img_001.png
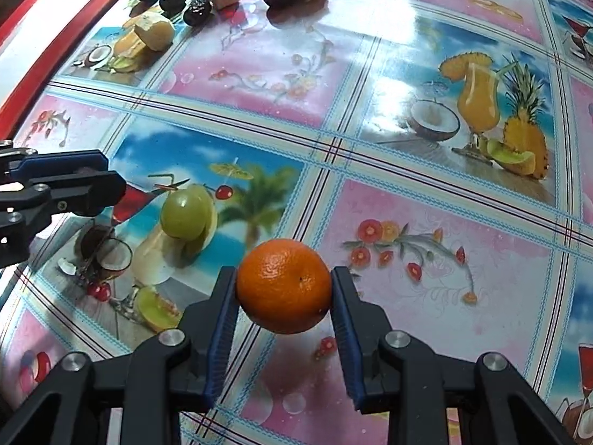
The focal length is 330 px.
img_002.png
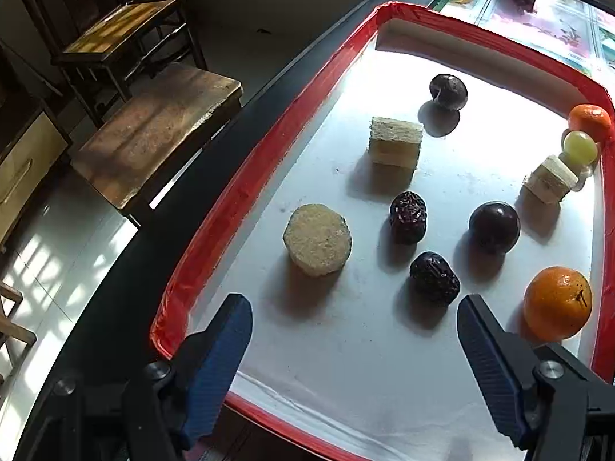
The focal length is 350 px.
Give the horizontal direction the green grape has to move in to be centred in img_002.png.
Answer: left
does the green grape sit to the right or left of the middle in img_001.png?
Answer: left
